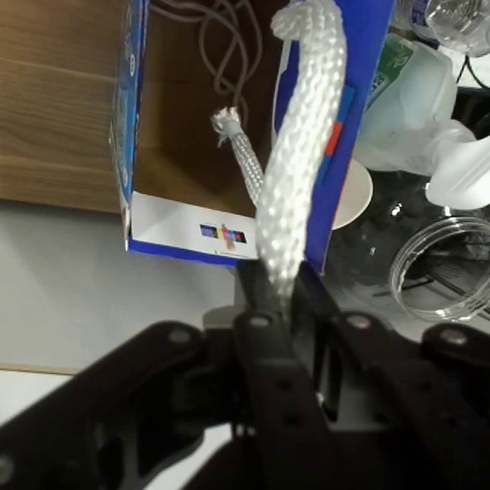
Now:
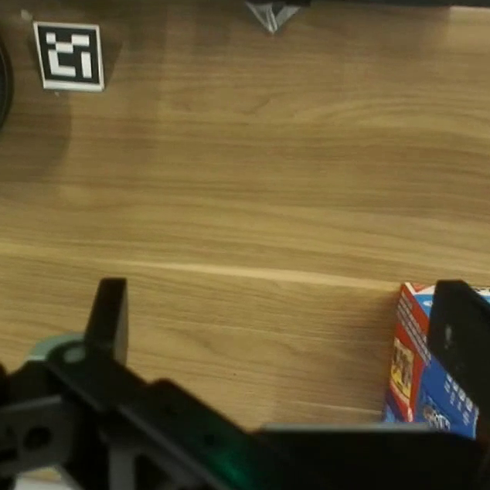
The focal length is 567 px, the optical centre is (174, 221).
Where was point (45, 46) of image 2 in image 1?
out of view
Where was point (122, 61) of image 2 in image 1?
out of view
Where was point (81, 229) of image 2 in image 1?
out of view
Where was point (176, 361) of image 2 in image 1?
out of view
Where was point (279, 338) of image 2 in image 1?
out of view
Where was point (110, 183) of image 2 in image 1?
out of view
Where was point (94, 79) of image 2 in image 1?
out of view
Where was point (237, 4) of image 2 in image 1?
out of view
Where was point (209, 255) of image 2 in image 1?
out of view
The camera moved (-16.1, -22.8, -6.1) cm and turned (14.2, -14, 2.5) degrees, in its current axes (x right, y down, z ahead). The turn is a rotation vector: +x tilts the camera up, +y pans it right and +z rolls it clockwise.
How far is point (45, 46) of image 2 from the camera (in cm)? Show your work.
Match in image 1: out of view, so can't triangulate
Depth ≈ 58.0 cm
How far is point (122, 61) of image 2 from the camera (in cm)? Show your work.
Match in image 1: out of view, so can't triangulate
Depth ≈ 59.6 cm
